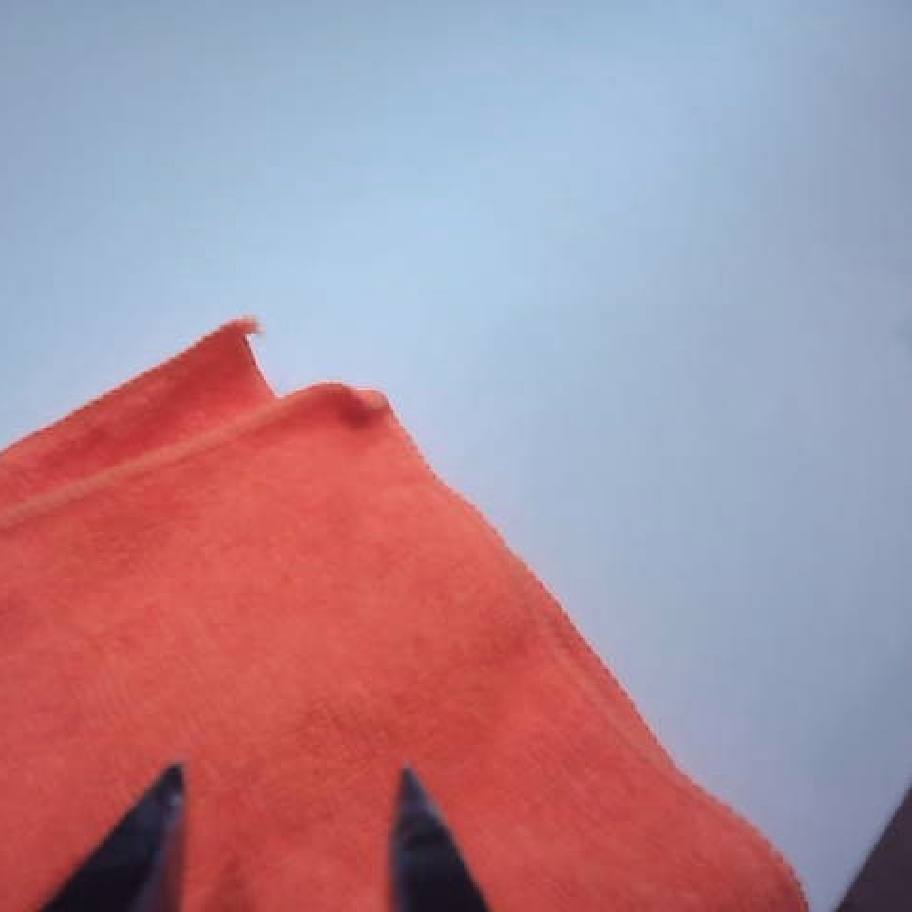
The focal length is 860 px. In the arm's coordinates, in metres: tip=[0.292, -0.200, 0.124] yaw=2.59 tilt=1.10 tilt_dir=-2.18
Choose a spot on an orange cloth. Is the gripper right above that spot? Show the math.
Orange cloth: at (215, 574)
Spot straight below the gripper: (267, 896)
Gap right in the picture ≈ -0.018 m
Gap up in the picture ≈ 0.067 m
Picture right, in the arm's axes = (cos(yaw), sin(yaw)) = (cos(2.59), sin(2.59)) = (-0.852, 0.524)
Picture up, in the arm's axes = (-sin(yaw), cos(yaw)) = (-0.524, -0.852)
Move = gap right × picture right + gap up × picture up = -0.018 × (-0.852, 0.524) + 0.067 × (-0.524, -0.852) = (-0.020, -0.067) m
New position = tip + move = (0.292, -0.200) + (-0.020, -0.067) = (0.272, -0.267) m
Distance to move = √((-0.020)² + (-0.067)²) = 0.070 m
Lined up (within 0.02 m)? 0.070 ≥ 0.02, so no
